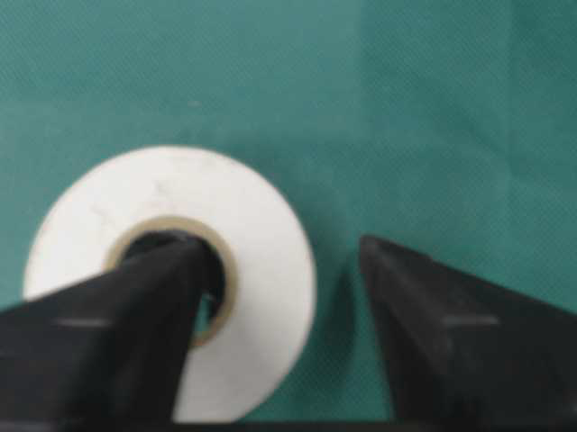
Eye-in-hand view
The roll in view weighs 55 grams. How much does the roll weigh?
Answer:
The roll weighs 55 grams.
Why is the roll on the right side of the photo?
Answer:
It isn't; the roll is on the left side of the photo.
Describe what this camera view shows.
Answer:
A white roll with a tan inner ring and an open centre rests on a green fabric-like surface. Two dark gripper fingers reach in from the bottom of the view, and the left one overlaps part of the roll.
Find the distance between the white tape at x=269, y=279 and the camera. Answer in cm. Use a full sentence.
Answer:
The picture puts the white tape at x=269, y=279 at a depth of 13.3 centimeters.
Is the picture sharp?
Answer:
No, it looks soft, and the dark fingers at the bottom are especially blurry.
